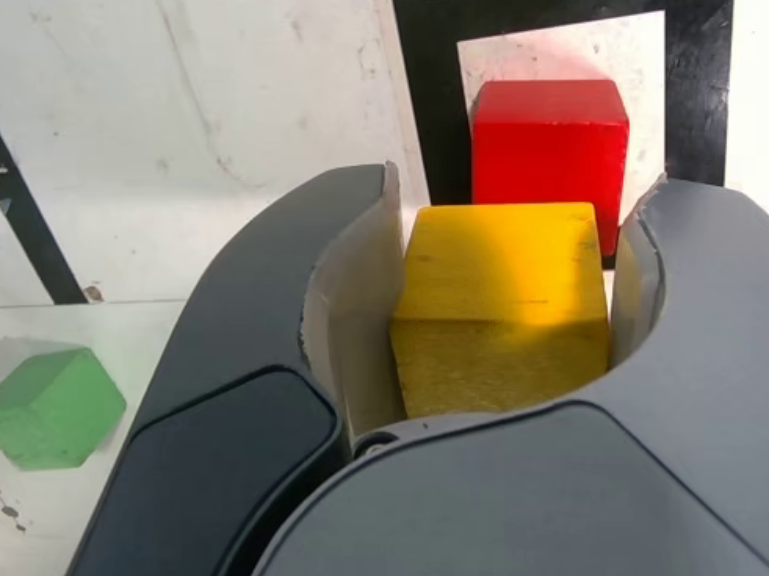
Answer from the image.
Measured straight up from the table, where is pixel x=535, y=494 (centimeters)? It's 15.9cm up.
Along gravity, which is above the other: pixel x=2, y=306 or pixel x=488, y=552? Pixel x=488, y=552 is higher.
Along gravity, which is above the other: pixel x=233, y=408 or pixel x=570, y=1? It's pixel x=233, y=408.
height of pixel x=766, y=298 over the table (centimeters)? It's 12.9cm up.
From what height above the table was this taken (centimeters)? The camera is at 19.7cm.
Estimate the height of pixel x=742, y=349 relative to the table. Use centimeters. Its height is 13.8cm.
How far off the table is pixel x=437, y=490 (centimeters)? It's 16.0cm up.
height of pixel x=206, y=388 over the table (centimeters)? It's 14.7cm up.
